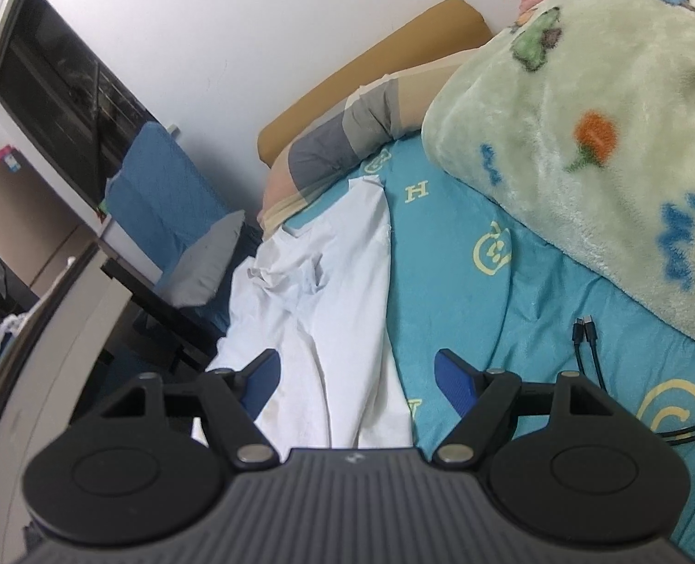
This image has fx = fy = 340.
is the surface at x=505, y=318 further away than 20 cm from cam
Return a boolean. True
